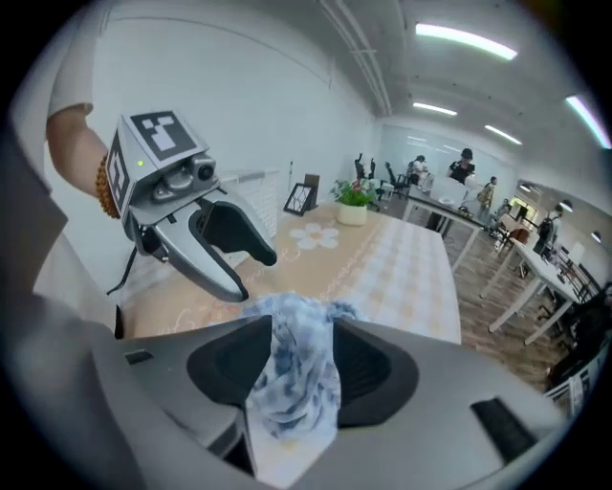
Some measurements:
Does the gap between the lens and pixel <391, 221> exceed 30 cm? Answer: yes
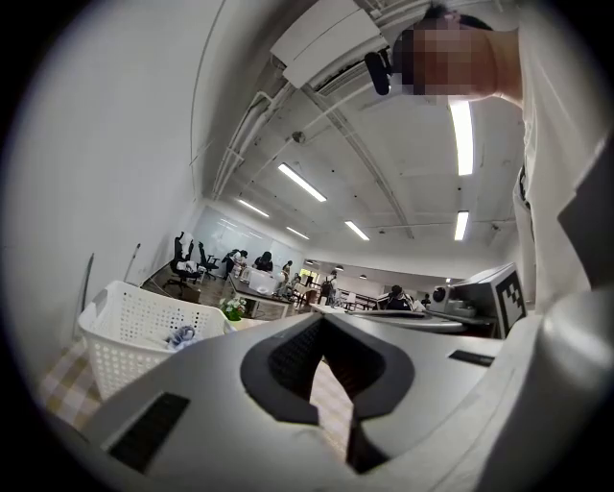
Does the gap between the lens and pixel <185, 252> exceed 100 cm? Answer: yes
